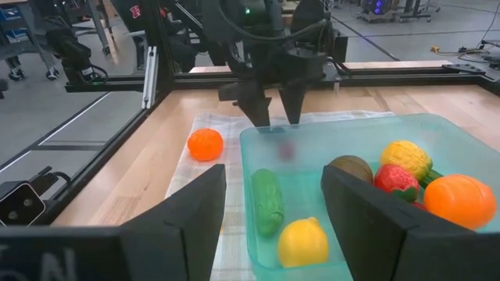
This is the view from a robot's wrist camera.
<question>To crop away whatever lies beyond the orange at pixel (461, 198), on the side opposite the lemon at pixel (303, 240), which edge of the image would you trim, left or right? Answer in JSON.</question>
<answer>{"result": "right"}</answer>
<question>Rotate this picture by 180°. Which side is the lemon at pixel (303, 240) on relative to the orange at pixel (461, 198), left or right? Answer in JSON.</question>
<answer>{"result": "right"}</answer>
